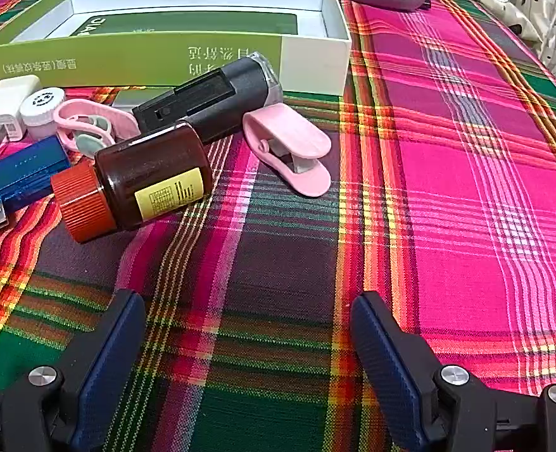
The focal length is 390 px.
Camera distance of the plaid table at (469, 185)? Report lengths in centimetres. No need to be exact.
About 17 cm.
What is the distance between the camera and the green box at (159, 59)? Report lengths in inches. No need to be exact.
The depth is 8 in.
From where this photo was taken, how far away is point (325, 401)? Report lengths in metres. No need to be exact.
Maybe 0.11 m.
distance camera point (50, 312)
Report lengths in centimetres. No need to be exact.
Maybe 12 cm.
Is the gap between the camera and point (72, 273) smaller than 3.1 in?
no
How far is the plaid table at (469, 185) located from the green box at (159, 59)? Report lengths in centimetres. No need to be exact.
approx 17 cm
